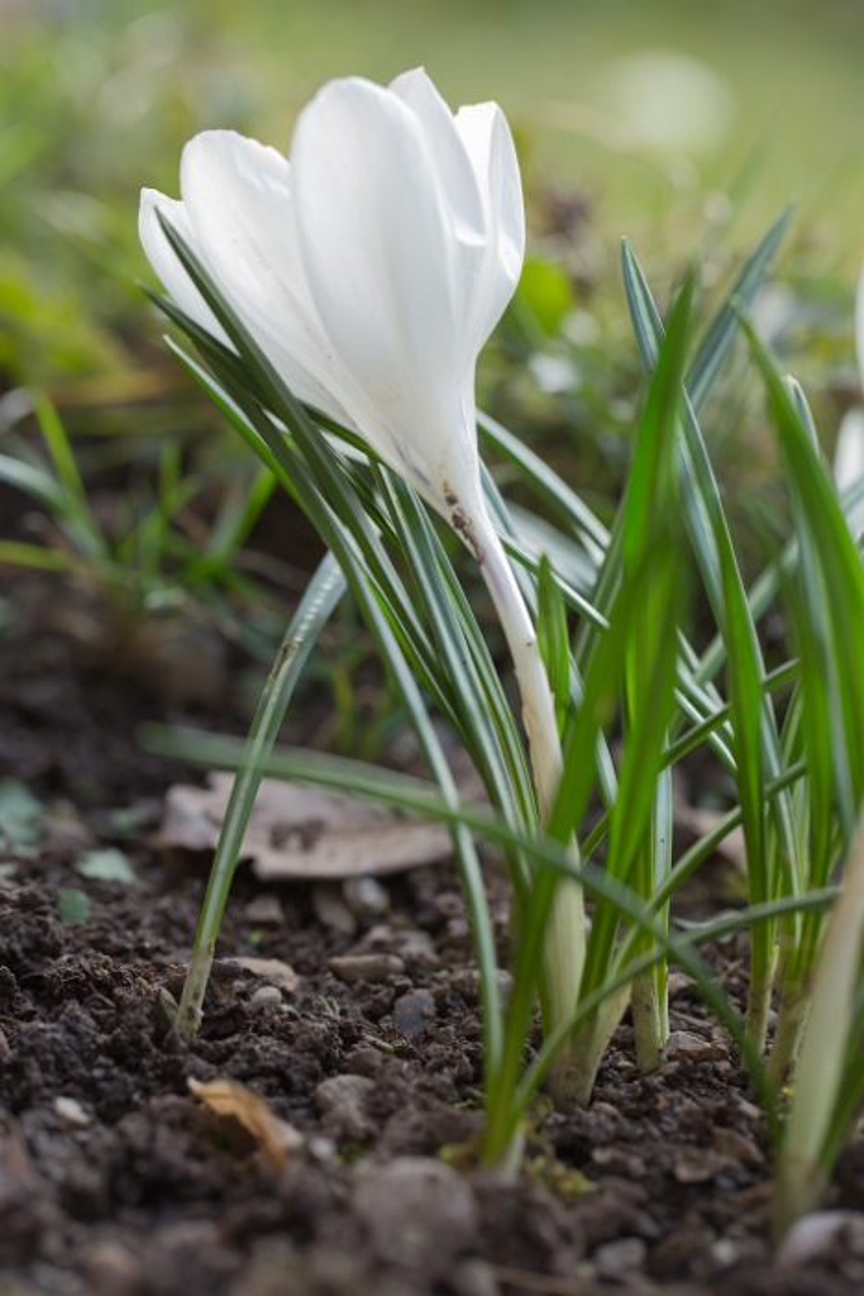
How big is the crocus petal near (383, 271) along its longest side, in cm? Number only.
4.4
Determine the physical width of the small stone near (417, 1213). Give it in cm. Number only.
1.2
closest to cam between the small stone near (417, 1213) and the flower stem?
small stone
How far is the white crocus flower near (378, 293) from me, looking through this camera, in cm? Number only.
18.6
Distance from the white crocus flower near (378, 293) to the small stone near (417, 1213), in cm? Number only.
9.0
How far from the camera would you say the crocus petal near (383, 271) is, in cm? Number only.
18.5
